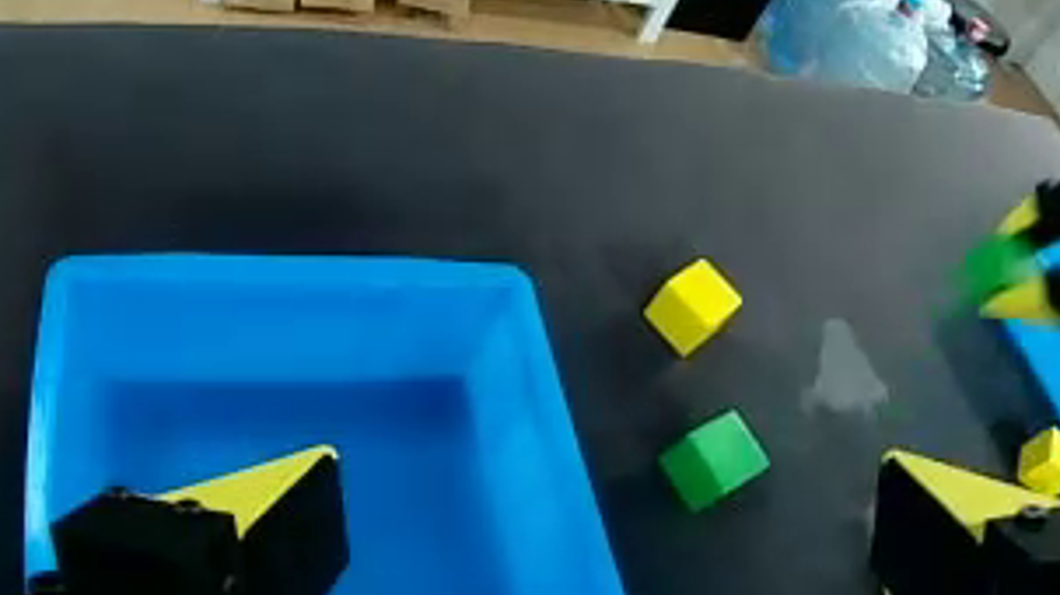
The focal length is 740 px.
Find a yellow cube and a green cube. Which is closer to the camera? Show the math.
Yellow cube: pixel (694, 302), depth ~ 34.8 cm
Green cube: pixel (718, 456), depth ~ 29.4 cm
Compare the depths: 29.4 < 34.8
Closer to the camera: green cube
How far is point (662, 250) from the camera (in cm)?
39.9
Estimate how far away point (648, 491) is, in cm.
30.2
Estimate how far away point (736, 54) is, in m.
2.038
